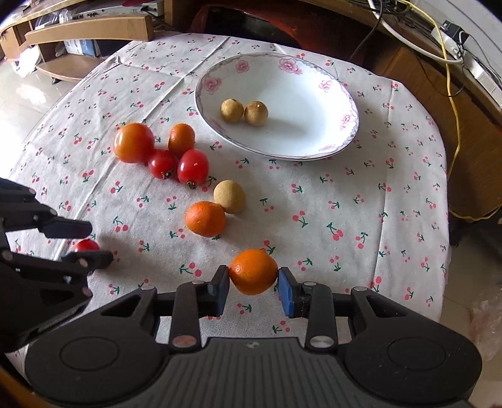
In the horizontal range covered by the pale tan round fruit at x=230, y=196 and the large orange-red tomato at x=134, y=142, is the large orange-red tomato at x=134, y=142 at the left or right end?
Left
Pushing the large orange-red tomato at x=134, y=142 away from the pale tan round fruit at x=230, y=196: right or left, camera view?
Left
